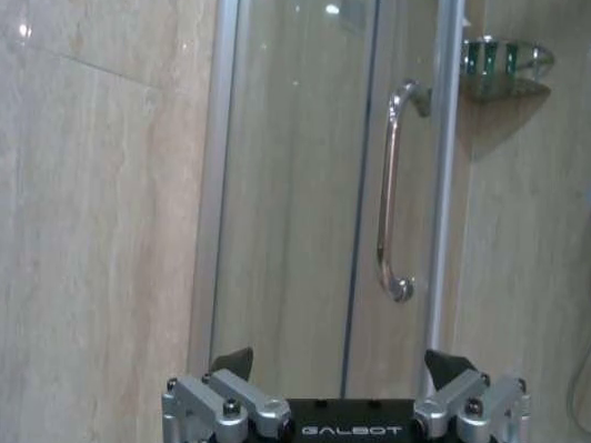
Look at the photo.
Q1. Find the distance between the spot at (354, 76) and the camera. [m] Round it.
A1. The camera is 0.40 metres from the spot at (354, 76).

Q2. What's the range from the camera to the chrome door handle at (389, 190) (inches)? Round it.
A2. Roughly 13 inches.

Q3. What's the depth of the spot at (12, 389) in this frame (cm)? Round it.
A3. Close to 55 centimetres.

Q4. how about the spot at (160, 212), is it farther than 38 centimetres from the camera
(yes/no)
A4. yes

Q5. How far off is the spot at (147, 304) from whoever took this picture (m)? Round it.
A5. Its depth is about 0.63 metres.

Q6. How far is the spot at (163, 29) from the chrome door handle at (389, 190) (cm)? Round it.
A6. Close to 48 centimetres.

